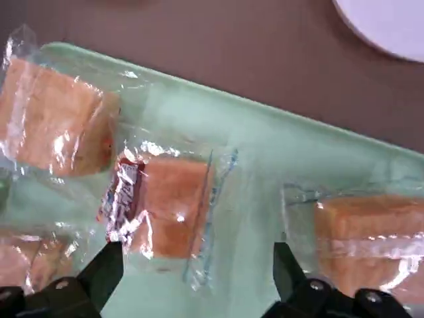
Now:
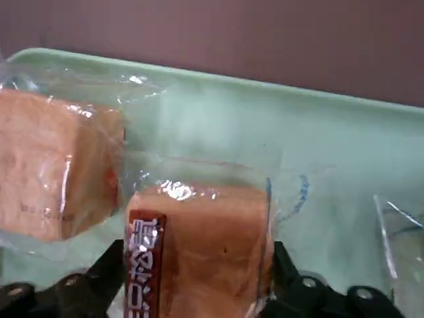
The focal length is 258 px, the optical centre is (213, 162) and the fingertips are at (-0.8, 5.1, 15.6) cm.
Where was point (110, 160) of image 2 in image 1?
[108, 128]
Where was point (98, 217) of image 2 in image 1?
[92, 170]
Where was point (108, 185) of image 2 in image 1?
[103, 148]
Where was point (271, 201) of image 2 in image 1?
[212, 166]
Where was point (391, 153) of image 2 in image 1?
[297, 147]
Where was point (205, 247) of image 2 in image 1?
[166, 187]
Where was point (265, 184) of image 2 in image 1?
[210, 153]
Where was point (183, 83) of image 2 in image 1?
[165, 82]
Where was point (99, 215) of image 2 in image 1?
[93, 168]
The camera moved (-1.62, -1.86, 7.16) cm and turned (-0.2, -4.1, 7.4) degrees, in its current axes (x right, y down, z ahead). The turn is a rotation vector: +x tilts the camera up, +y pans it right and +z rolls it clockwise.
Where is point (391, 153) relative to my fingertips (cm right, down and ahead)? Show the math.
Same point in image 1: (297, 147)
Lens distortion: small
Corrected for the turn = (297, 147) rotated by (0.2, 4.1, -7.4) degrees = (315, 134)
Parallax in x = 315 - 391 = -76 px
Pixels from centre = 315 - 213 = 102 px
Depth = (focal length · move right - pixels from centre · move ahead) / parallax = (258 · (-1.62) - 102 · 7.16) / (-76) = (-417.96 - 730.32) / (-76) = -1148.28 / (-76) = 15.1 cm
Right of the camera ≈ 10.6 cm
Down from the camera ≈ -0.6 cm
From the fingertips = (right, down, depth) - fingertips = (10.6, -0.6, 15.1) - (-0.8, 5.1, 15.6) = (11.4, -5.7, -0.5) cm
Would closing now pinch that exact spot? no
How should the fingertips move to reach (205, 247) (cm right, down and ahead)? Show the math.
Same point in image 1: (166, 187)
Lens distortion: small
Corrected for the turn = (166, 187) rotated by (0.2, 4.1, -7.4) degrees = (188, 190)
Parallax in y = 190 - 247 = -57 px
Pixels from centre = 190 - 162 = 28 px
Depth = (focal length · move down - pixels from centre · move ahead) / parallax = (258 · (-1.86) - 28 · 7.16) / (-57) = (-479.88 - 200.48) / (-57) = -680.36 / (-57) = 11.9 cm
Right of the camera = (x - centre x) · depth / focal length = (205 - 213) · 11.9 / 258 = -0.4 cm
Down from the camera = (y - centre y) · depth / focal length = (247 - 162) · 11.9 / 258 = 3.9 cm
From the fingertips = (right, down, depth) - fingertips = (-0.4, 3.9, 11.9) - (-0.8, 5.1, 15.6) = (0.4, -1.2, -3.7) cm
Would closing now pinch that exact spot? maybe
